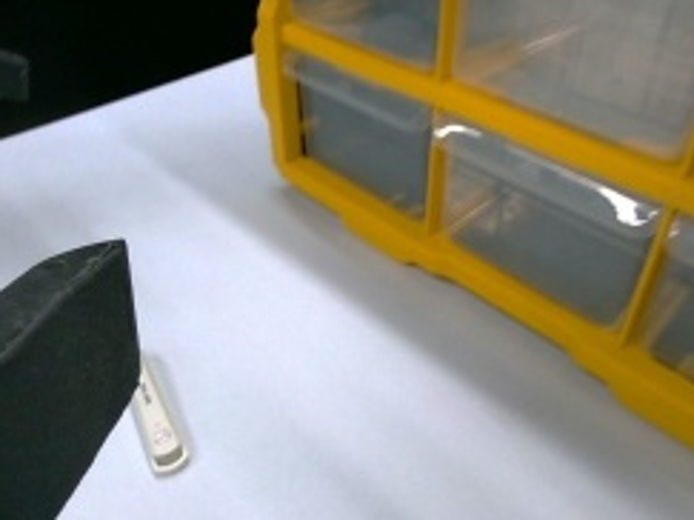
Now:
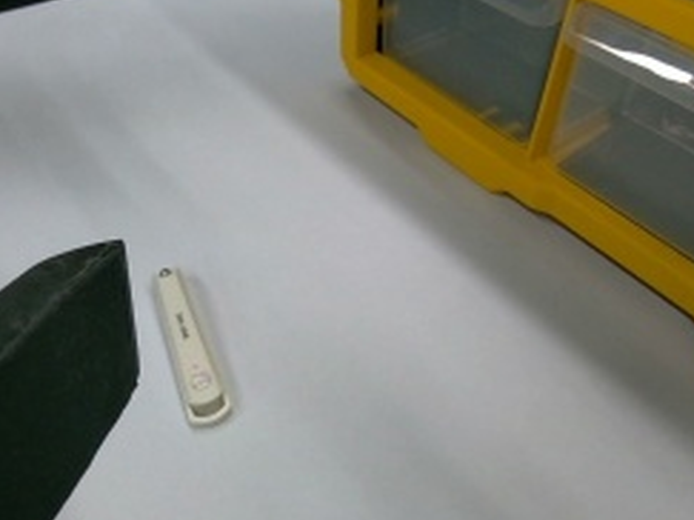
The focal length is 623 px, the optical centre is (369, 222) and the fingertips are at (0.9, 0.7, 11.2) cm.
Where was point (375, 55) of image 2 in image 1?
[301, 159]
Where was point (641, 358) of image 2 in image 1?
[527, 388]
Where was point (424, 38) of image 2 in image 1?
[337, 144]
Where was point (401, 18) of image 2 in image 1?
[318, 128]
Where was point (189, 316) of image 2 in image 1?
[151, 386]
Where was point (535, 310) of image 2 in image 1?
[440, 357]
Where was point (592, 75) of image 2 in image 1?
[460, 167]
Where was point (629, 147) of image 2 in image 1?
[498, 219]
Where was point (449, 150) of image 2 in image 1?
[366, 232]
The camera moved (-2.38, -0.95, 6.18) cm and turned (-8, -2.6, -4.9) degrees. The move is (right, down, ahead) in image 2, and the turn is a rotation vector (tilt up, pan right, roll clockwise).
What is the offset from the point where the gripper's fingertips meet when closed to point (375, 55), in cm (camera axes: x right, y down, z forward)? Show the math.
Same point in image 1: (301, 159)
Lens distortion: small
With the camera's turn undone = (301, 159) rotated by (8, 2.6, 4.9) degrees = (338, 65)
Shift in x = 338 - 375 = -37 px
Pixels from centre = 338 - 369 = -31 px
Depth = (focal length * move right - pixels from centre * move ahead) / shift = (623 * (-2.38) - (-31) * 6.18) / (-37) = (-1482.74 - (-191.58)) / (-37) = -1291.16 / (-37) = 34.9 cm
Right of the camera = (x - centre x) * depth / focal length = (375 - 369) * 34.9 / 623 = 0.3 cm
Down from the camera = (y - centre y) * depth / focal length = (55 - 222) * 34.9 / 623 = -9.4 cm
From the fingertips = (right, down, depth) - fingertips = (0.3, -9.4, 34.9) - (0.9, 0.7, 11.2) = (-0.6, -10.1, 23.7) cm
Is that point where the fingertips would close? no
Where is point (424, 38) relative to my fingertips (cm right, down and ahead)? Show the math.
Same point in image 1: (337, 144)
Lens distortion: small
With the camera's turn undone = (337, 144) rotated by (8, 2.6, 4.9) degrees = (376, 52)
Shift in x = 376 - 424 = -48 px
Pixels from centre = 376 - 369 = 7 px
Depth = (focal length * move right - pixels from centre * move ahead) / shift = (623 * (-2.38) - 7 * 6.18) / (-48) = (-1482.74 - 43.26) / (-48) = -1526 / (-48) = 31.8 cm
Right of the camera = (x - centre x) * depth / focal length = (424 - 369) * 31.8 / 623 = 2.8 cm
Down from the camera = (y - centre y) * depth / focal length = (38 - 222) * 31.8 / 623 = -9.4 cm
From the fingertips = (right, down, depth) - fingertips = (2.8, -9.4, 31.8) - (0.9, 0.7, 11.2) = (1.9, -10.1, 20.6) cm
Is that point where the fingertips would close? no
